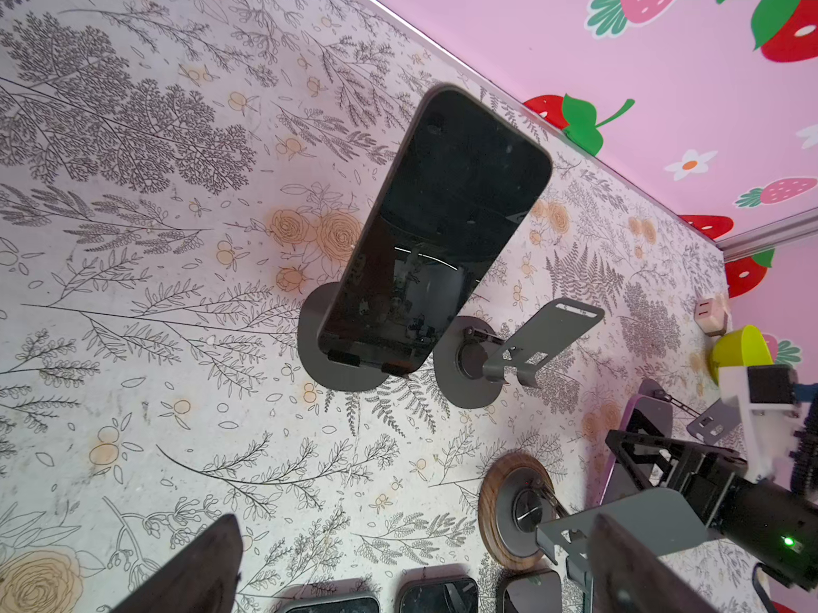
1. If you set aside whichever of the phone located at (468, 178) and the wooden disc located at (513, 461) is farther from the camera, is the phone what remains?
yes
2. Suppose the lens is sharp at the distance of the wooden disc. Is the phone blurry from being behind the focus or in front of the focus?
in front of the focus
